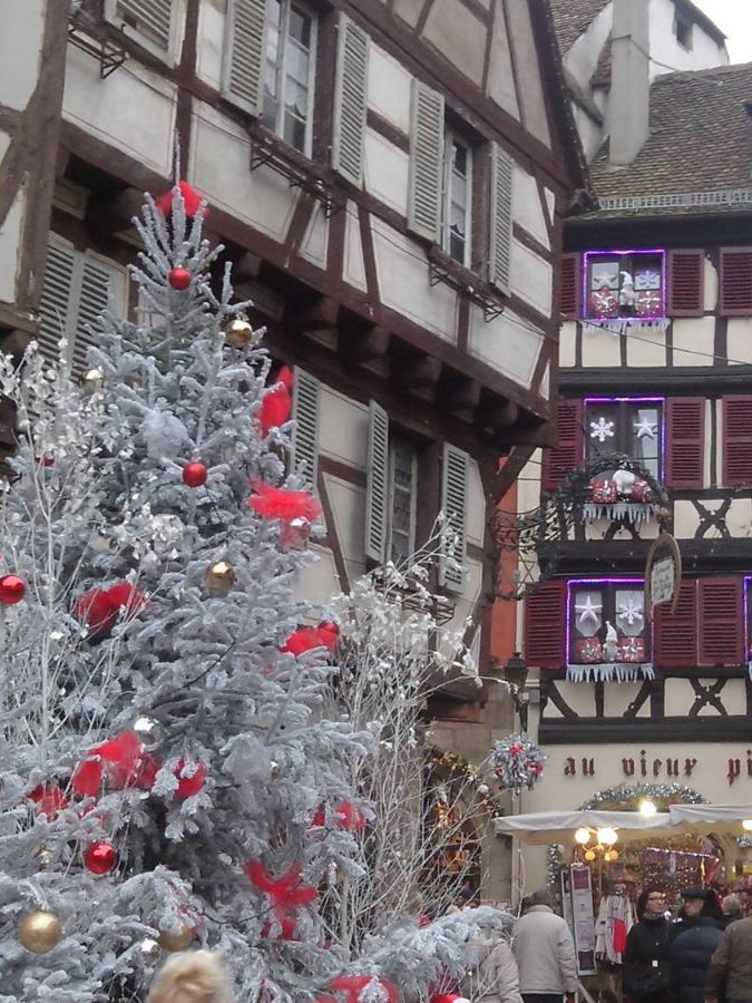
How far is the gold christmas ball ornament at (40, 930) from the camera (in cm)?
663.3
